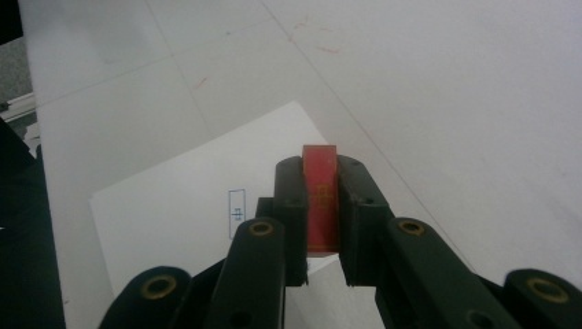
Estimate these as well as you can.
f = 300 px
Prompt: Can you see whether the small red block @ (320, 198) or pixel (48, 28) is farther from the camera? Tell me briefly.
Response: I think pixel (48, 28).

Prompt: Estimate how far from the lens pixel (439, 26) is. Roughly is fine. Tell me briefly.
Response: Depth: 25 centimeters.

Prompt: Say how far the small red block @ (320, 198) is from the small blue-outlined box @ (235, 211). Roughly is fine. Tell me briefly.
Response: Estimated: 10 centimeters.

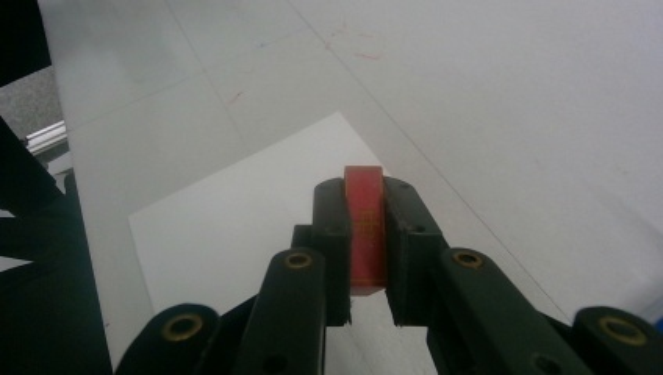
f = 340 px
Prompt: Can you see whether pixel (41, 136) or pixel (429, 96) is farther from the camera? Tell me briefly.
Response: I think pixel (41, 136).

Prompt: Estimate how far from the lens pixel (577, 113) is. Roughly is fine. Tell me briefly.
Response: Depth: 21 centimeters.

Prompt: Say how far the small flat red block @ (365, 227) is from pixel (577, 113). Roughly is fine. Tell me briefly.
Response: Estimated: 20 centimeters.

